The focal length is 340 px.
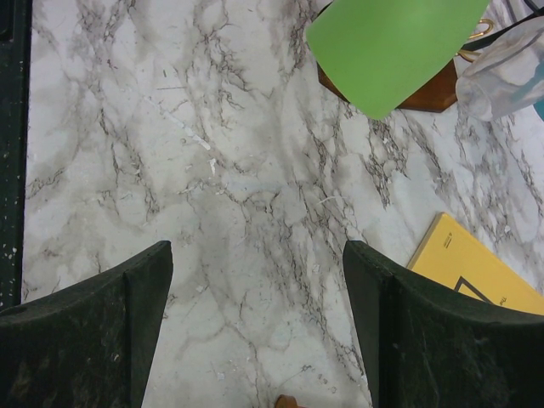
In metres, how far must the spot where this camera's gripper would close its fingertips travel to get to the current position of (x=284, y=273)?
0.208

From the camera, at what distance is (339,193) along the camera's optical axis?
0.391 meters

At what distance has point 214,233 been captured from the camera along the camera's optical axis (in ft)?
1.123

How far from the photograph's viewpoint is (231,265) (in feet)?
1.111

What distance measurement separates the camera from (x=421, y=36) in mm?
192

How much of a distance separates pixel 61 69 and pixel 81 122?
0.065 metres

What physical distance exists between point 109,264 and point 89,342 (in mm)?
256

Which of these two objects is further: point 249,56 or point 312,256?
point 249,56

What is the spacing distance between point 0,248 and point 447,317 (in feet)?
1.169

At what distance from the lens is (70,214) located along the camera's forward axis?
312 millimetres

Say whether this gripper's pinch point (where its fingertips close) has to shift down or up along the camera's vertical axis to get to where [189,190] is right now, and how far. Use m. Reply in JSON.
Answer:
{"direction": "up", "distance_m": 0.033}

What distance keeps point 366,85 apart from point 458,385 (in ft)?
0.589

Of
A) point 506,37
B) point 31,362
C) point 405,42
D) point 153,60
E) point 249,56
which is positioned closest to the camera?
point 31,362

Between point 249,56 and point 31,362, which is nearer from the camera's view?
point 31,362

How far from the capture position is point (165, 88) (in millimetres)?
370

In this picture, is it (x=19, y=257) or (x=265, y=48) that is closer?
(x=19, y=257)

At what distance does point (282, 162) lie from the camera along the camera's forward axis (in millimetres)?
383

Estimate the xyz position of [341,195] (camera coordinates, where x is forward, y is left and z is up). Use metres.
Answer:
(0.391, -0.079, 0.012)

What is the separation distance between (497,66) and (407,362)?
0.314 m

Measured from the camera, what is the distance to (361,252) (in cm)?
12.5

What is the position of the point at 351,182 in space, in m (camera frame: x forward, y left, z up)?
(0.399, -0.093, 0.028)

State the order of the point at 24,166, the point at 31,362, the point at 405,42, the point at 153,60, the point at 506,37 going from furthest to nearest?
the point at 153,60
the point at 24,166
the point at 506,37
the point at 405,42
the point at 31,362

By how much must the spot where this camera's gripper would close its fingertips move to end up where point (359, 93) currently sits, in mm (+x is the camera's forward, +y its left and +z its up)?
(61, -61, 89)

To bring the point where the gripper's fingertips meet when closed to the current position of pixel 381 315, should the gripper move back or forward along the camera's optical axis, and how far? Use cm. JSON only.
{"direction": "back", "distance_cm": 4.8}

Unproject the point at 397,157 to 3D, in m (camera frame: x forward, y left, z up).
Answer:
(0.427, -0.158, 0.061)

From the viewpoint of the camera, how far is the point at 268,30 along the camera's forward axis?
427mm

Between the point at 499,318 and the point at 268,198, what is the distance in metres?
0.310
